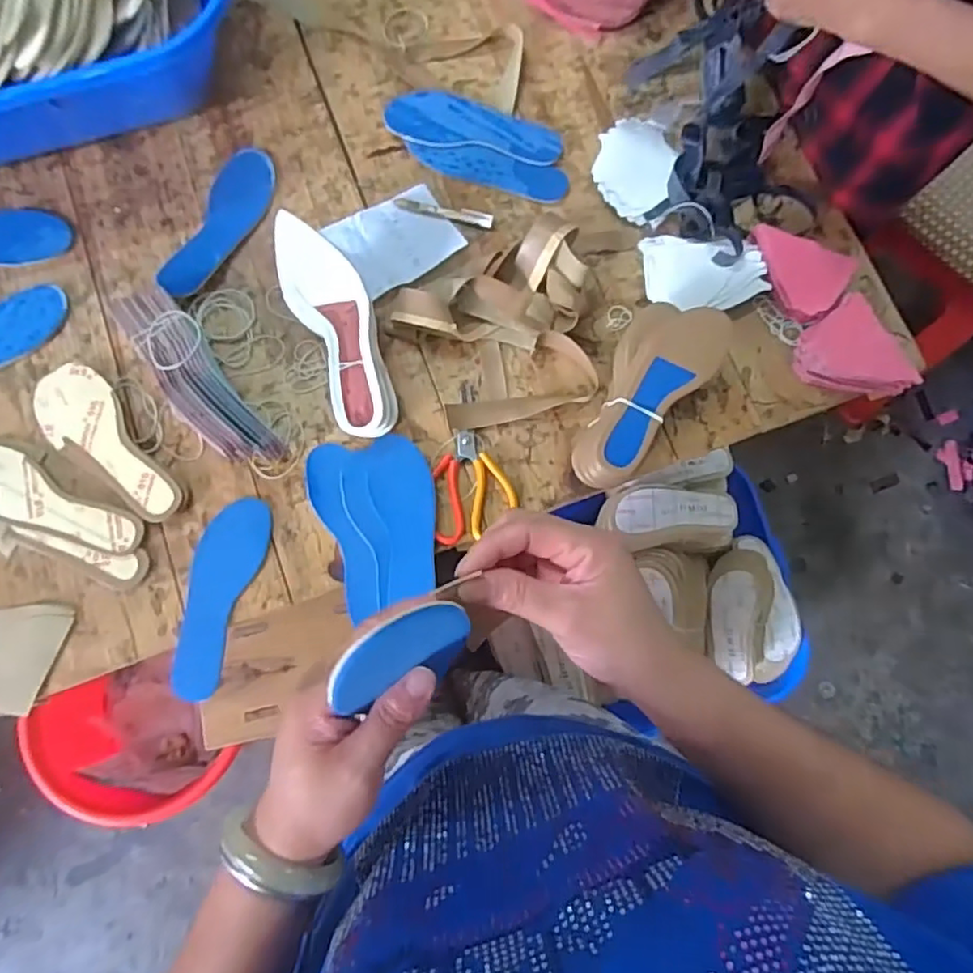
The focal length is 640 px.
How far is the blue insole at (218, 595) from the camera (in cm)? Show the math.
Edge pixels: (255, 497), (179, 699)
True size ≈ 24.4 cm
Apparent size = √((255 − 179)² + (699 − 497)²) = 216 px
Distance from the camera = focal length × true size ÷ apparent size = 640 × 24.4 ÷ 216 = 72.3 cm
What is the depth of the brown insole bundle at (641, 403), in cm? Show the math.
Edge pixels: (701, 308), (585, 486)
True size ≈ 24.5 cm
Apparent size = √((701 − 585)² + (486 − 308)²) = 212 px
Distance from the camera = focal length × true size ÷ apparent size = 640 × 24.5 ÷ 212 = 74.0 cm
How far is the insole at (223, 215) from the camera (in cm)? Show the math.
Edge pixels: (266, 152), (176, 299)
True size ≈ 22.2 cm
Apparent size = √((266 − 176)² + (299 − 152)²) = 172 px
Distance from the camera = focal length × true size ÷ apparent size = 640 × 22.2 ÷ 172 = 82.6 cm
